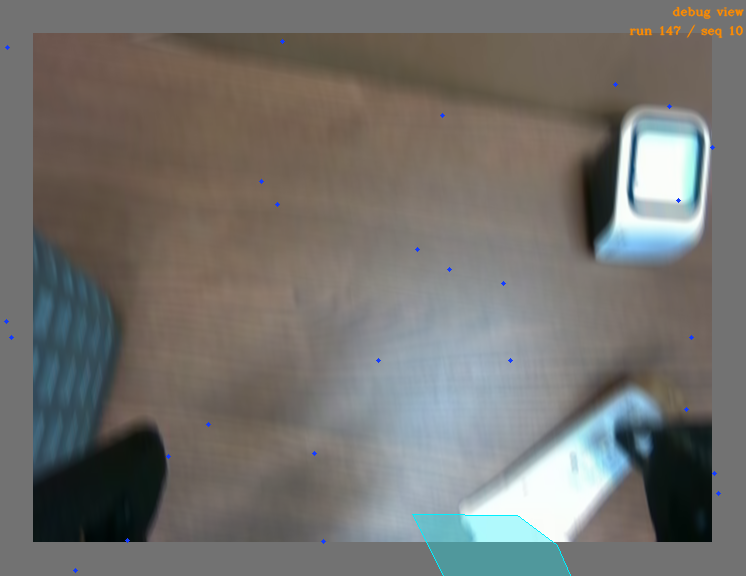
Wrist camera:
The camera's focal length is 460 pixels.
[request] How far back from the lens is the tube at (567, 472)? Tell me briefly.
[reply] The tube at (567, 472) sits about 37.8 cm away.
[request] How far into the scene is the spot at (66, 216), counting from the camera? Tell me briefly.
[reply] About 45.1 cm from the camera.
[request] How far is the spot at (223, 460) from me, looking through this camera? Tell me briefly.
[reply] Maybe 39.3 cm.
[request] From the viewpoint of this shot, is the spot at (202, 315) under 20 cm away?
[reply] no
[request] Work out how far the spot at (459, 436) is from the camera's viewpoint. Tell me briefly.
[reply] 40.7 cm from the camera.
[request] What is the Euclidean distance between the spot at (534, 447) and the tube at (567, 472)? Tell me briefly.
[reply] Roughly 3.6 cm in a straight line.
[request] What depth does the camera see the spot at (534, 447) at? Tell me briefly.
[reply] Looks like 40.7 cm.
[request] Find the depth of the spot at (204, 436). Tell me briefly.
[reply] 39.8 cm from the camera.
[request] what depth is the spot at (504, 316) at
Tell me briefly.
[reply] Approximately 44.3 cm.
